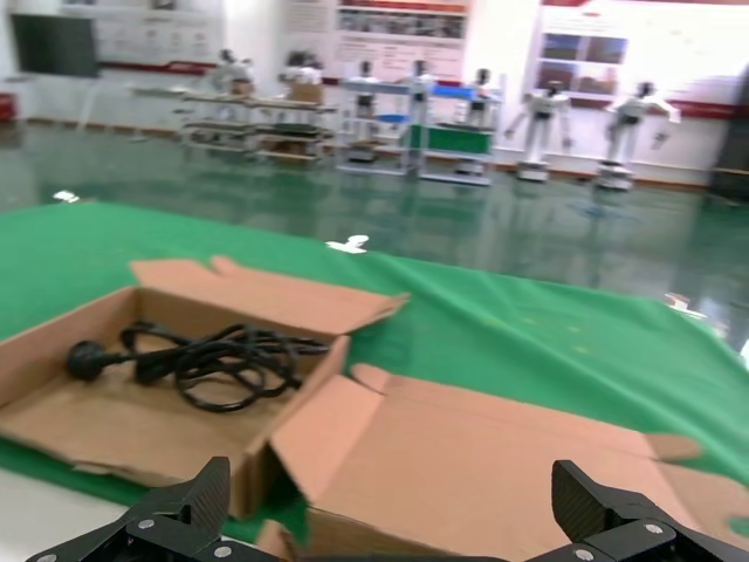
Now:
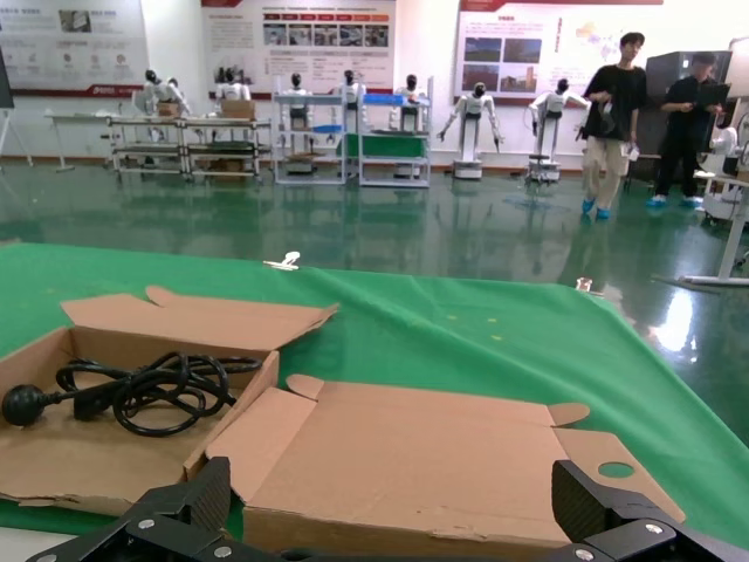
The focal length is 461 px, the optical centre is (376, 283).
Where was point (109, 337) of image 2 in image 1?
[174, 302]
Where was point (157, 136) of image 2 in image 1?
[226, 114]
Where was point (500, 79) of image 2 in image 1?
[577, 78]
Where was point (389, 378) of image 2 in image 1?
[461, 379]
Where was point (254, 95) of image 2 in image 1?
[323, 80]
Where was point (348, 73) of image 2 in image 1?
[418, 63]
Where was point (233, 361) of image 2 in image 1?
[300, 341]
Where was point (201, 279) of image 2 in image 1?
[265, 253]
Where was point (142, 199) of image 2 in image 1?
[206, 174]
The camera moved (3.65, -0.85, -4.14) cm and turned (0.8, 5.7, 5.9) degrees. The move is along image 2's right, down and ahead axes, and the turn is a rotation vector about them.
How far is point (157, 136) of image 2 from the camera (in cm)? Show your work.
Match in image 1: (226, 114)
Lens distortion: small
Without the rotation = (226, 114) rotated by (-0.8, -5.7, -5.9) degrees = (157, 134)
Disparity in y = 134 - 136 = -2 px, too small to triangulate
Estimated depth: about 552.4 cm
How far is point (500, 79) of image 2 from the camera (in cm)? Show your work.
Match in image 1: (577, 78)
Lens distortion: small
Without the rotation = (577, 78) rotated by (-0.8, -5.7, -5.9) degrees = (503, 76)
Disparity in x = 503 - 500 = 3 px, too small to triangulate
Estimated depth: about 548.4 cm
